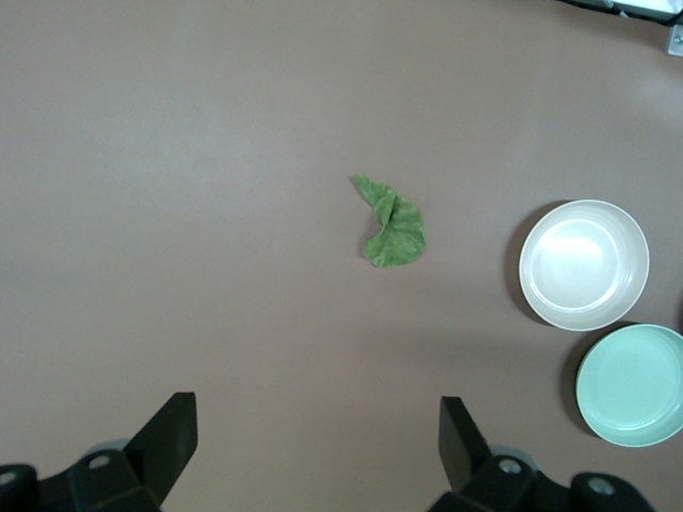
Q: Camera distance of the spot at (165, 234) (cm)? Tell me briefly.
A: The spot at (165, 234) has a depth from the camera of 61.1 centimeters.
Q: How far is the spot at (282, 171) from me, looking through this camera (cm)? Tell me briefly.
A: Seen from the camera, the spot at (282, 171) lies at a depth of 60.8 centimeters.
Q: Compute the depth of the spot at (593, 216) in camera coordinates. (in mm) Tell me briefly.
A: The spot at (593, 216) appears at a camera distance of 618 millimeters.
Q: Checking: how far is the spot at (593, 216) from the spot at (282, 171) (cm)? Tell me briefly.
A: The distance from the spot at (593, 216) to the spot at (282, 171) is 47.1 centimeters.
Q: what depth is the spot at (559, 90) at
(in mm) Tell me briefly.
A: The spot at (559, 90) lies at roughly 610 millimeters from the camera.
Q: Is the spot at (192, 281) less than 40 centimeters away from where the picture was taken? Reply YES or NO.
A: NO.
